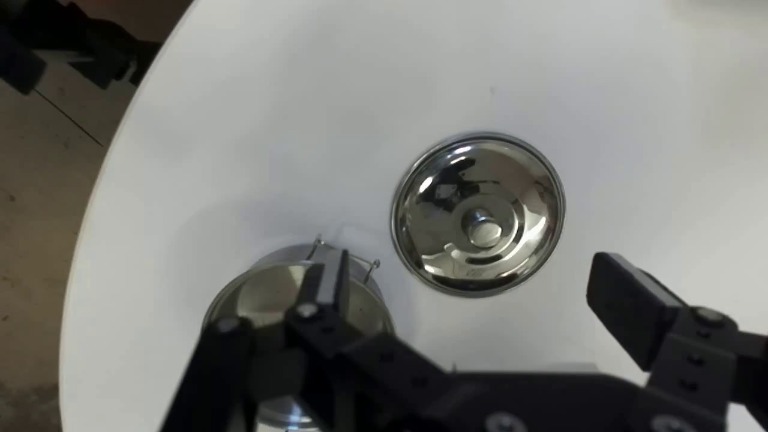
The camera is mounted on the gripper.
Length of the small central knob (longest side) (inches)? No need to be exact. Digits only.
1
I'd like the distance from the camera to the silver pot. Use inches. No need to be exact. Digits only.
10
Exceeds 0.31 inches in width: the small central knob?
yes
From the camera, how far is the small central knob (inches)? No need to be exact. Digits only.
10
